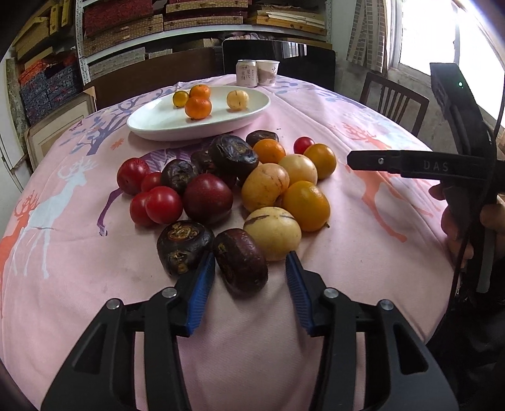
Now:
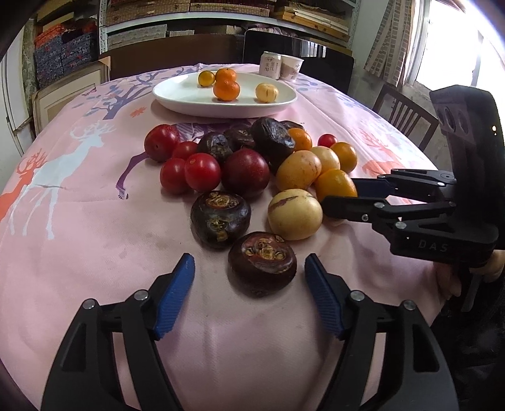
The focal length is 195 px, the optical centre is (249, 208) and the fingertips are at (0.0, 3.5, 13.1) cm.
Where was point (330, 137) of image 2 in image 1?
[306, 140]
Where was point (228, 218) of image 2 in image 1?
[187, 250]
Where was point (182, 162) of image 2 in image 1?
[147, 195]
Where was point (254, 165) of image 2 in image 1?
[210, 191]
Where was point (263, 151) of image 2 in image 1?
[226, 172]
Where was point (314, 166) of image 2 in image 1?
[278, 180]
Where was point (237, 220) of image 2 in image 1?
[196, 251]
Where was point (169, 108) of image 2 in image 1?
[144, 137]
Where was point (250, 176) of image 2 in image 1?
[207, 202]
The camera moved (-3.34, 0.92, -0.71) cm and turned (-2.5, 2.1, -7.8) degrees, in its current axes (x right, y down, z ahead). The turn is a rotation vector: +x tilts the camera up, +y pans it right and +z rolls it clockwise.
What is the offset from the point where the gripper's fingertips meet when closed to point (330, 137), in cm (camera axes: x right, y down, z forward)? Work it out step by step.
In image 1: (306, 140)
Lens distortion: too large to triangulate
Depth by eye ≈ 21.9 cm
Right of the camera ≈ 10.2 cm
Down from the camera ≈ -9.0 cm
From the fingertips = (right, down, depth) - fingertips = (10.2, -9.0, 21.9) - (0.0, 3.5, 13.1) = (10.2, -12.5, 8.8) cm
Between the fingers? no
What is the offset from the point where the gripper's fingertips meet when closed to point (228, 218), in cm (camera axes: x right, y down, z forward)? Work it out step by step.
In image 1: (187, 250)
Lens distortion: small
With the camera's turn undone = (187, 250) rotated by (2.5, -2.1, 7.8) degrees = (175, 232)
Parallax in x = 175 - 228 = -53 px
Pixels from centre = 175 - 249 = -74 px
Depth = (focal length × move right - pixels from centre × move ahead) / parallax = (195 × (-3.34) - (-74) × (-0.71)) / (-53) = (-651.3 - 52.54) / (-53) = -703.84 / (-53) = 13.3 cm
Right of the camera = (x - centre x) × depth / focal length = (228 - 249) × 13.3 / 195 = -1.4 cm
Down from the camera = (y - centre y) × depth / focal length = (218 - 208) × 13.3 / 195 = 0.7 cm
From the fingertips = (right, down, depth) - fingertips = (-1.4, 0.7, 13.3) - (0.0, 3.5, 13.1) = (-1.4, -2.8, 0.2) cm
Between the fingers? no
